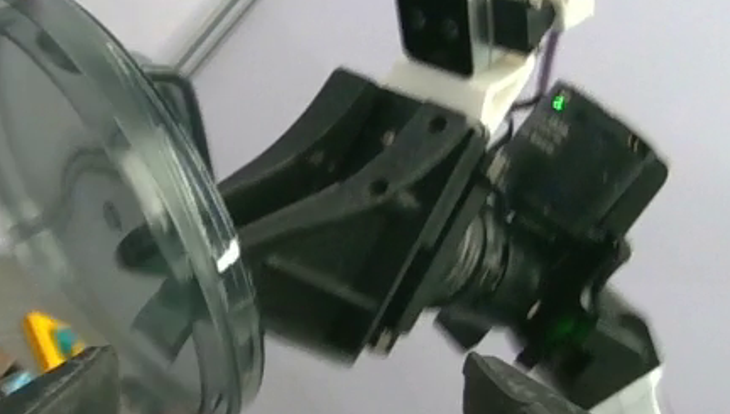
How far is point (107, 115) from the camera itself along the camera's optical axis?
0.146 metres

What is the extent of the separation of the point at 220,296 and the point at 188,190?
2.5cm

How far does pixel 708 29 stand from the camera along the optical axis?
89.1cm

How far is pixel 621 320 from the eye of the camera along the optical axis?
1.197ft

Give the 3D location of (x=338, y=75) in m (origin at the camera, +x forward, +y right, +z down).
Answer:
(0.305, -0.011, -0.053)

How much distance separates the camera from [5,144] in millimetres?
187

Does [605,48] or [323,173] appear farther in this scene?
[605,48]

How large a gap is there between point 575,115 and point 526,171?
3.1 centimetres

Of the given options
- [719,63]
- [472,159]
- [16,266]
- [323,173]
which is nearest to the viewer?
[472,159]

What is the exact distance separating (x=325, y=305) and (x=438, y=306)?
63 mm

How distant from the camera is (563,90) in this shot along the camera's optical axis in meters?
0.337

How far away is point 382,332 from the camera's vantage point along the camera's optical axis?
0.884 feet

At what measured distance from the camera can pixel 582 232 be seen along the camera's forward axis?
0.339 meters

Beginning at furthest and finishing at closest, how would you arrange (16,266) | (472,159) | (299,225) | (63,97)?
1. (16,266)
2. (472,159)
3. (299,225)
4. (63,97)

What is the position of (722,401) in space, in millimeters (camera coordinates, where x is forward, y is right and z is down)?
(858, 409, 225)

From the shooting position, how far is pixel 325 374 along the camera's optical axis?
949mm

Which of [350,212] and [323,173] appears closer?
[350,212]

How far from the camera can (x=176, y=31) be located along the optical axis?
3.358ft

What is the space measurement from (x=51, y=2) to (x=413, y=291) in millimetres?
160

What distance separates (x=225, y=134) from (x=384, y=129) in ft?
2.479

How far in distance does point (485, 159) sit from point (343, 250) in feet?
0.201

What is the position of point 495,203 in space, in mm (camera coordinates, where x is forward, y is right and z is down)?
(316, 54, -1)

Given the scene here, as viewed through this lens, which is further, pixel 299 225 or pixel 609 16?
pixel 609 16
